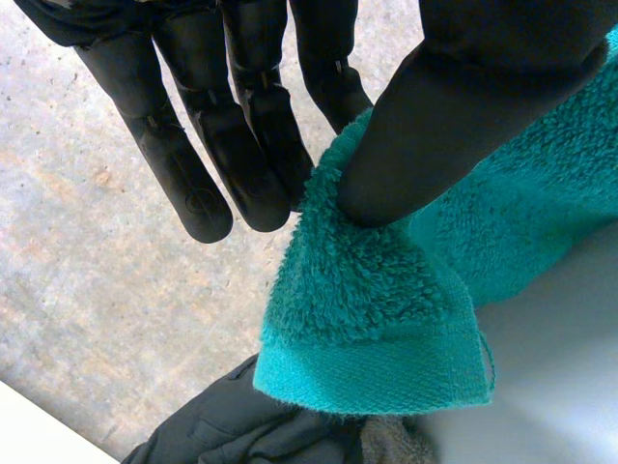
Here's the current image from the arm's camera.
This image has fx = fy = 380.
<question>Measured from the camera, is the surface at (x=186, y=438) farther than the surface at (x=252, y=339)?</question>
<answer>No.</answer>
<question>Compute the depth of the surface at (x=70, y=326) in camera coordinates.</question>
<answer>About 583 millimetres.</answer>
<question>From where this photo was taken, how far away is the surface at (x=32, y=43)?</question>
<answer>About 570 millimetres.</answer>
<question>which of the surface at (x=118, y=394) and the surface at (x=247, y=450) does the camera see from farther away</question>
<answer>The surface at (x=118, y=394).</answer>
